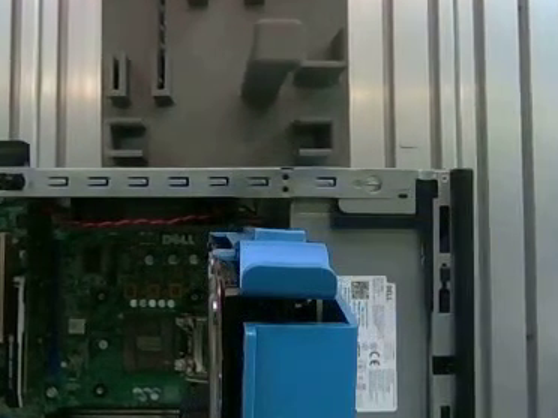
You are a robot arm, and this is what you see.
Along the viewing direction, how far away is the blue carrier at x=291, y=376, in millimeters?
105 mm or so.

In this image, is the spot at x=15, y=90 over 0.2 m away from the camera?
yep

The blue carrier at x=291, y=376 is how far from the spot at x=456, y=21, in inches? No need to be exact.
Estimated: 19 in.

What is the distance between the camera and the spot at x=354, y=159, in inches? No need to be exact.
About 20 in from the camera.

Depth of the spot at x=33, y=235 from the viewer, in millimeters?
The spot at x=33, y=235 sits about 409 mm away.

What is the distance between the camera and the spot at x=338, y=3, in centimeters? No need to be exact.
The depth is 51 cm.

